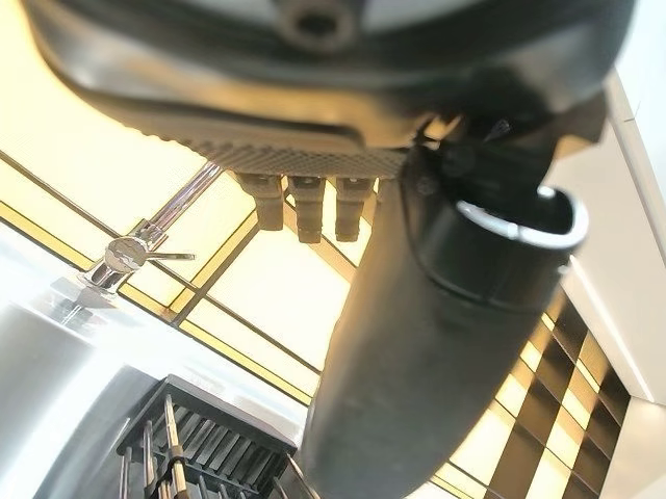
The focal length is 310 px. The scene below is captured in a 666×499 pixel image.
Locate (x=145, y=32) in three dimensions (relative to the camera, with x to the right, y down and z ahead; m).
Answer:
(-0.025, -0.029, 0.039)

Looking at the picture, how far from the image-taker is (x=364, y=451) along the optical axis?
0.083 metres

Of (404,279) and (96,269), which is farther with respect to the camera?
(96,269)

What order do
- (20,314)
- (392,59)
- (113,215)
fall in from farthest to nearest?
(113,215)
(20,314)
(392,59)

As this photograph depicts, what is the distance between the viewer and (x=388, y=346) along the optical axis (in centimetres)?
6.8

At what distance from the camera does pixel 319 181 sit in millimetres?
105

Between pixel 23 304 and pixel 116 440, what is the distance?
19.4 cm

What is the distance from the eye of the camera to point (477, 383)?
6.5 cm

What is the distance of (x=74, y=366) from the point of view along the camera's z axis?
0.371 metres

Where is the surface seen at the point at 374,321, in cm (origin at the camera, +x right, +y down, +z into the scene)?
(0.6, 1.2, 6.9)

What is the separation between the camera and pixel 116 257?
1.261 feet

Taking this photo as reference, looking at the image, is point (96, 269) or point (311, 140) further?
point (96, 269)

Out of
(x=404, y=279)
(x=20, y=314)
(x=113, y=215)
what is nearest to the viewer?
(x=404, y=279)

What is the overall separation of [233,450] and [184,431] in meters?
0.077

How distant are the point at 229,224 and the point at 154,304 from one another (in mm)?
191

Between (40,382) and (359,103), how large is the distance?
478 millimetres

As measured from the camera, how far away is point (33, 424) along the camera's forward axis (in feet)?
1.131

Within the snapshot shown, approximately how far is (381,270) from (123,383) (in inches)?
18.34

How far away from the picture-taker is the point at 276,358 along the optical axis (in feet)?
2.359

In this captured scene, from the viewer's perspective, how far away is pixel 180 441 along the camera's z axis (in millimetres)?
422

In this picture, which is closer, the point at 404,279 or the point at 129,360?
the point at 404,279

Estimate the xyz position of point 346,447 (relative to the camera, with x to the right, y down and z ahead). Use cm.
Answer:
(0.0, 4.8, 8.4)

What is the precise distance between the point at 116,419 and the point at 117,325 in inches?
4.50
